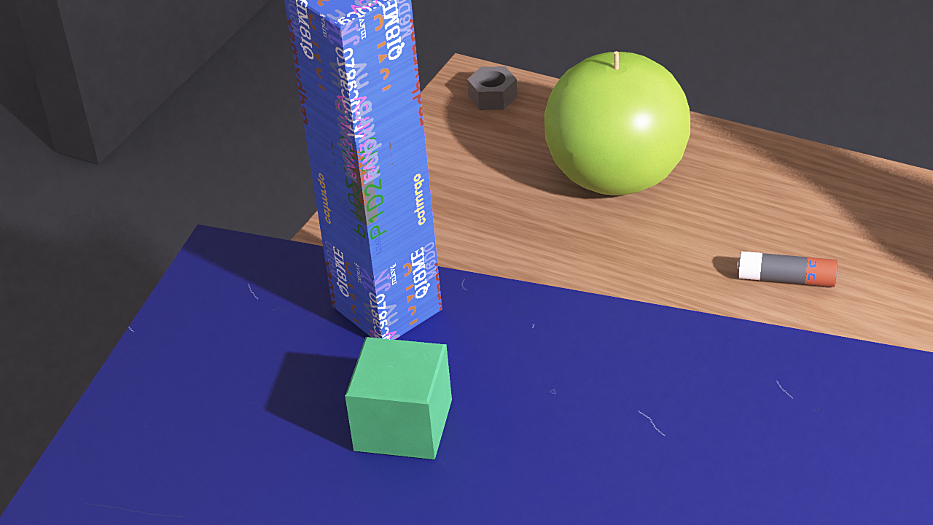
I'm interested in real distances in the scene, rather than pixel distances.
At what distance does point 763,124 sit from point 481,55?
1.279 feet

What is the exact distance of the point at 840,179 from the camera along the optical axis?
0.99 metres

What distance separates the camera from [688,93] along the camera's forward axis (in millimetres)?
2234

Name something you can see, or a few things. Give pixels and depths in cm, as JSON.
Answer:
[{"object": "battery", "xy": [787, 268], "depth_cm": 92.1}]

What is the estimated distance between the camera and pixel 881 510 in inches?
31.87

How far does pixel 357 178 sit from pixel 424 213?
0.05m

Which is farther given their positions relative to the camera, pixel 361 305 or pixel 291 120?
pixel 291 120

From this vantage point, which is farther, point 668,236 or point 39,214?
point 39,214

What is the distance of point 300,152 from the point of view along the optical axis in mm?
2194

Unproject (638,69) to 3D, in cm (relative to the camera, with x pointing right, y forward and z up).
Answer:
(9.3, 95.7, 10.4)

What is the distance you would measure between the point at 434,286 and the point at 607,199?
131mm

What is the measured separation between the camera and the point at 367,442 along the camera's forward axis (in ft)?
2.79

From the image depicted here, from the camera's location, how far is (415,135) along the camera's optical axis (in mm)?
849

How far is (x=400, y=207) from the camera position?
867 millimetres

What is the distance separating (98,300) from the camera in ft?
6.60

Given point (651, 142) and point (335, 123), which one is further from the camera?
point (651, 142)

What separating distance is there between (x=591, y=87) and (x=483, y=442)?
21.2cm

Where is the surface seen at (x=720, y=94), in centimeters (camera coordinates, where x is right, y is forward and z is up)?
(31.9, 222.8, 21.1)
